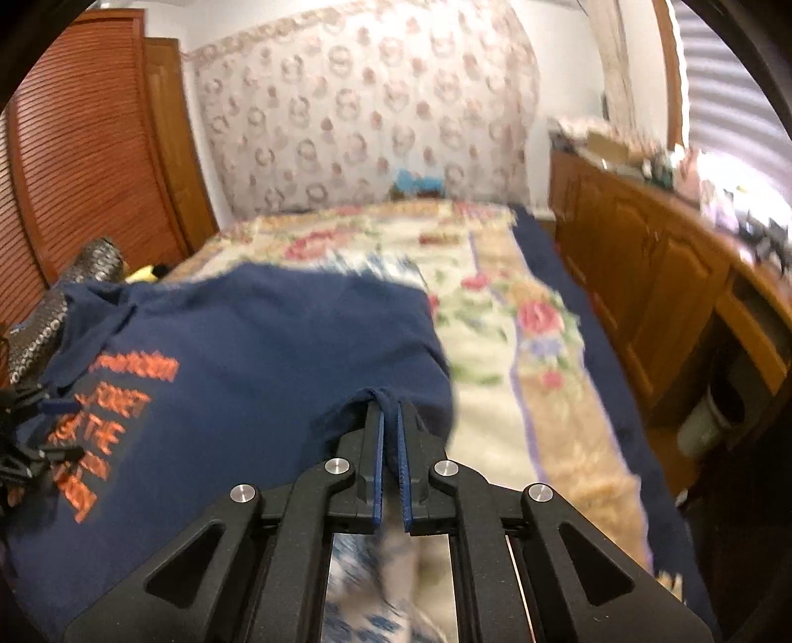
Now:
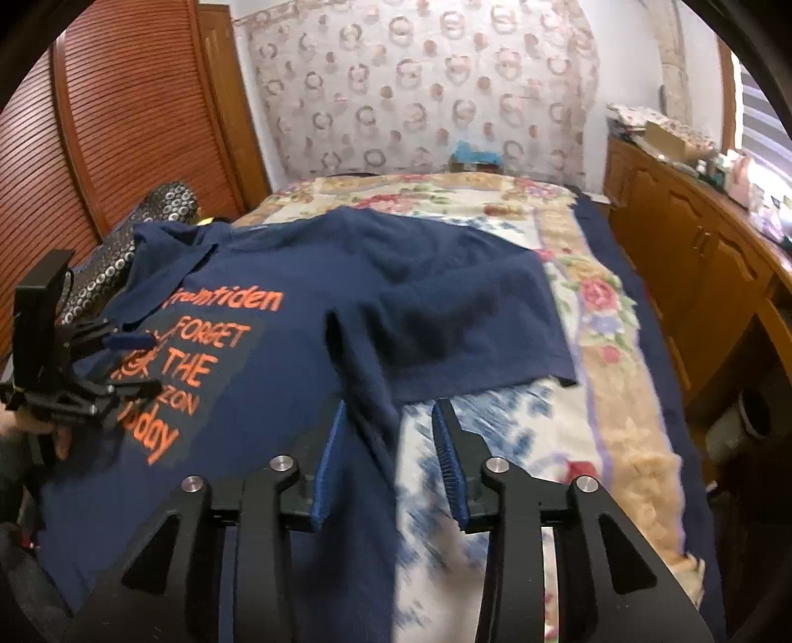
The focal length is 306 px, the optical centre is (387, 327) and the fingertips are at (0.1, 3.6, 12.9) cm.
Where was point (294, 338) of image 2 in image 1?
[190, 406]
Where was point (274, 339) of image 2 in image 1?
[170, 409]
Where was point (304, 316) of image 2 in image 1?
[200, 383]
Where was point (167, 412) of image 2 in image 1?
[87, 476]
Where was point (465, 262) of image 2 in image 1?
[360, 312]
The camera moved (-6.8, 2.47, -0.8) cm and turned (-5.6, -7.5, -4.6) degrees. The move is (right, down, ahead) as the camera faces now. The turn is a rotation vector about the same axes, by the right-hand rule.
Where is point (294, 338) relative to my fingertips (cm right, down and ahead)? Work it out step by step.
In image 1: (190, 406)
Lens distortion: too large to triangulate
Depth ≈ 22.7 cm
Right of the camera ≈ -7.1 cm
Down from the camera ≈ 0.8 cm
From the fingertips = (right, down, depth) - fingertips = (-7.1, 0.8, 22.7) - (0.1, 3.6, 12.9) = (-7.2, -2.8, 9.8) cm
Would closing now pinch that exact spot? no
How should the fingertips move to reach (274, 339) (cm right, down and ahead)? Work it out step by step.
In image 1: (170, 409)
Lens distortion: too large to triangulate
Depth ≈ 23.0 cm
Right of the camera ≈ -8.9 cm
Down from the camera ≈ 0.9 cm
From the fingertips = (right, down, depth) - fingertips = (-8.9, 0.9, 23.0) - (0.1, 3.6, 12.9) = (-9.0, -2.7, 10.1) cm
Would closing now pinch that exact spot? no
